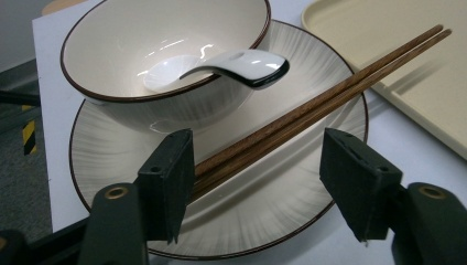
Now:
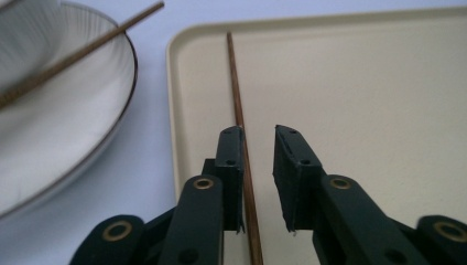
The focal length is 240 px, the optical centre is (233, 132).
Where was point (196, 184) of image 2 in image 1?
on the gripper
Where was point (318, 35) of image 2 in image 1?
out of view
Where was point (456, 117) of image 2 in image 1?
out of view
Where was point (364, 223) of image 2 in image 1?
on the gripper
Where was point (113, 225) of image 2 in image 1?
on the gripper
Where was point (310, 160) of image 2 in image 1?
on the gripper
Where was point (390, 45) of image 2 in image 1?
out of view
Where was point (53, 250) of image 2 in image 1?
hidden
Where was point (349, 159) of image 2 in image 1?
out of view
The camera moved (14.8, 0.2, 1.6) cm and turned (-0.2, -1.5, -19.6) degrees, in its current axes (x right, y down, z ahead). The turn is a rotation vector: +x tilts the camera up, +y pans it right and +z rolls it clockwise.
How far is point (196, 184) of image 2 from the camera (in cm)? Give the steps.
Match in image 1: it moves with the camera, so can't triangulate
Depth ≈ 7.0 cm
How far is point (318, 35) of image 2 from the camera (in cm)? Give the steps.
Match in image 1: out of view, so can't triangulate
Depth ≈ 22.6 cm
